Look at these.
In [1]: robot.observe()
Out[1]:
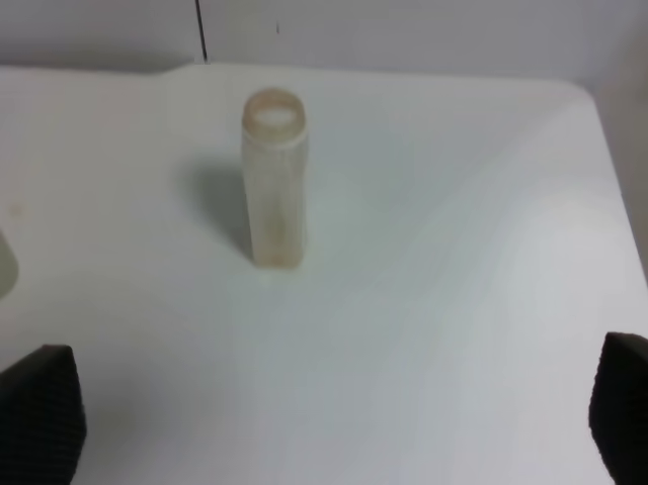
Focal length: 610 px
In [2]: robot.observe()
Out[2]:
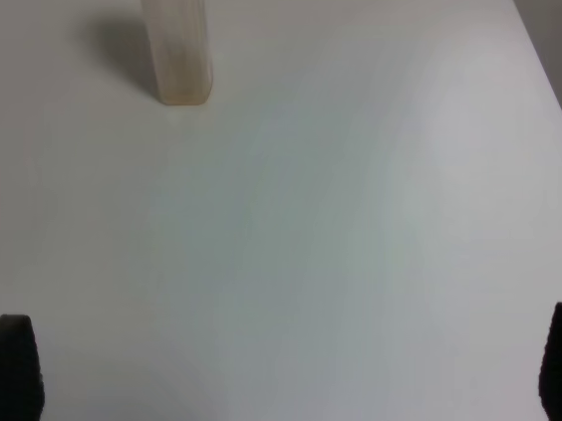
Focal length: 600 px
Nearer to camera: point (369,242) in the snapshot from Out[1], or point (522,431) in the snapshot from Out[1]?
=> That would be point (522,431) in the snapshot from Out[1].
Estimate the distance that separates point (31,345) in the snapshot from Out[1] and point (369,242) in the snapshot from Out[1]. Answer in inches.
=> It comes to 10.3 inches.
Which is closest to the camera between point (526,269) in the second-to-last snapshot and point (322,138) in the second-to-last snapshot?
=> Should be point (526,269) in the second-to-last snapshot.
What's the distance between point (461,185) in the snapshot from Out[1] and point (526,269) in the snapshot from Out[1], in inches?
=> Approximately 3.9 inches.
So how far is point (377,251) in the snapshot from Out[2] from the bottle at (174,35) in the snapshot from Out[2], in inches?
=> About 8.5 inches, straight-line.
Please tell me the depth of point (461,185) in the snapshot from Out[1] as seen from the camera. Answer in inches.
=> It's roughly 21.4 inches from the lens.
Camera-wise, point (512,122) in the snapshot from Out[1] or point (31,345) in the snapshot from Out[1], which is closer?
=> Point (31,345) in the snapshot from Out[1], it seems.
